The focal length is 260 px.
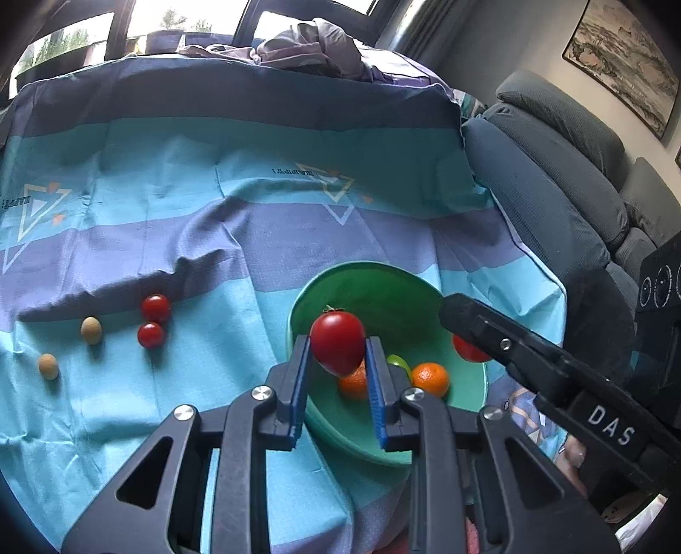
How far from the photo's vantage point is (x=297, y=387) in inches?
3.20

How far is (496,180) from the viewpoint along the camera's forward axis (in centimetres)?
61.2

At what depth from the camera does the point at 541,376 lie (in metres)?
0.060

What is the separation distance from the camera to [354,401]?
240 millimetres

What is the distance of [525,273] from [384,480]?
21.41 inches

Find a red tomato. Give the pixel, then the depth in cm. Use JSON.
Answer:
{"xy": [337, 341], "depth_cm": 11.4}

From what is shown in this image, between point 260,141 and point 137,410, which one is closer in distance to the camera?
point 137,410

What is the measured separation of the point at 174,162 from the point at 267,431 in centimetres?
46.2

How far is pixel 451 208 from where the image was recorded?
0.591m

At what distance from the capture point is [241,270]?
259 mm

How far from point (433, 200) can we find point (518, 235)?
0.249m

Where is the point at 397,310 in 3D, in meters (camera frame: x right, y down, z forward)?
(0.068, 0.038, 0.309)

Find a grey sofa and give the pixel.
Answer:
[566, 179]

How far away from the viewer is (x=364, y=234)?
0.433 m

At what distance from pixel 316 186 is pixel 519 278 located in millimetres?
496

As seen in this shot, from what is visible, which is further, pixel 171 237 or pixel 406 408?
pixel 171 237

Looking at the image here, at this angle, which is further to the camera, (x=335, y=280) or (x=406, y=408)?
(x=335, y=280)

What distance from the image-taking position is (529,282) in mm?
487

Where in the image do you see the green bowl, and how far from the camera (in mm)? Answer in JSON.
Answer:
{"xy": [375, 286], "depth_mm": 293}

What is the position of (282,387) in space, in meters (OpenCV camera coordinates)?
(-0.019, 0.036, 0.080)
